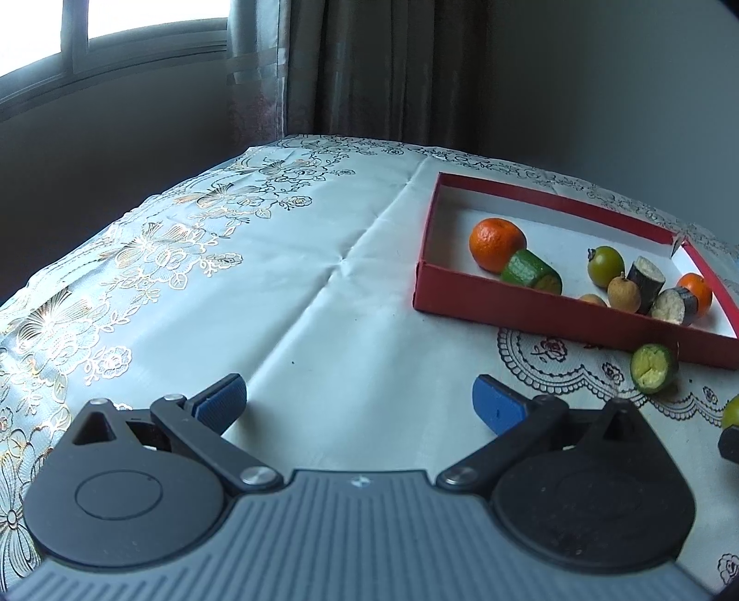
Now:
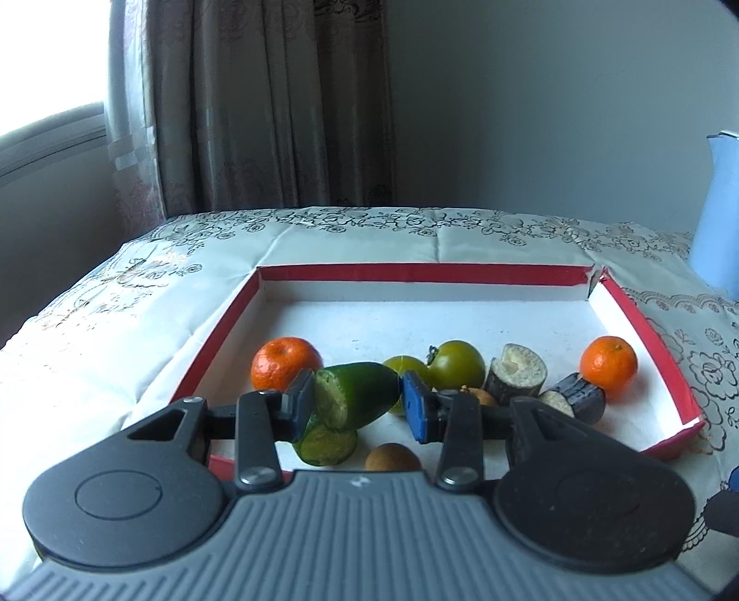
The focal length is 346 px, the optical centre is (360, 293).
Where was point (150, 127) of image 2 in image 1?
[283, 48]
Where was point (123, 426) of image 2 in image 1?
[331, 275]
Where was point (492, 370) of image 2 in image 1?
[634, 267]
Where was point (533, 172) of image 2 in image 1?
[610, 164]
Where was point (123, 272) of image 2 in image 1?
[262, 167]
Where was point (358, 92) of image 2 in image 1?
[460, 58]
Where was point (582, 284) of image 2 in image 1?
[668, 245]
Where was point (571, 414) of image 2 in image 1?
[682, 306]
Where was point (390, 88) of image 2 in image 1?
[488, 60]
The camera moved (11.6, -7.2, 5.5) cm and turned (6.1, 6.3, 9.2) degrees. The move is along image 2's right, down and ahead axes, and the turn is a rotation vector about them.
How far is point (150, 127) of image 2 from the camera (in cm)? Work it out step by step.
In image 1: (283, 48)
Lens distortion: too large to triangulate
Depth ≈ 51.2 cm
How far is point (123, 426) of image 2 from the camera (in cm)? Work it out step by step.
In image 1: (331, 275)
Lens distortion: too large to triangulate
Depth ≈ 18.1 cm
